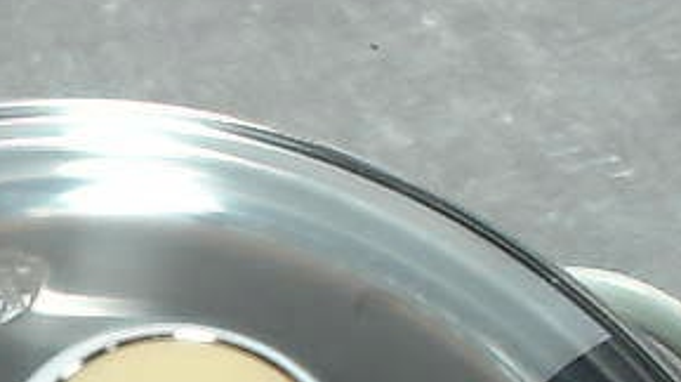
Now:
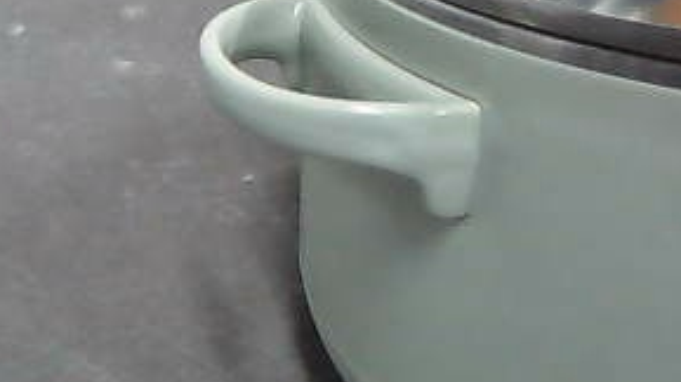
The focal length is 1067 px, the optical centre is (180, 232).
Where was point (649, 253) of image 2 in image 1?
out of view
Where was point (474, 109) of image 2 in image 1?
out of view
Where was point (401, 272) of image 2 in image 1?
out of view
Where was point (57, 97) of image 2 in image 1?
out of view
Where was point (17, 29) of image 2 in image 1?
out of view
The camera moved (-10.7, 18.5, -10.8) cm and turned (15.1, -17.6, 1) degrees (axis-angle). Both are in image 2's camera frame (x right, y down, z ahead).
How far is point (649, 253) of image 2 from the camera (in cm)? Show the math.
In image 1: out of view, so can't triangulate
Estimated depth ≈ 18.4 cm
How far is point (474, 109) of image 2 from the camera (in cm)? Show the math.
In image 1: out of view, so can't triangulate
Estimated depth ≈ 19.5 cm
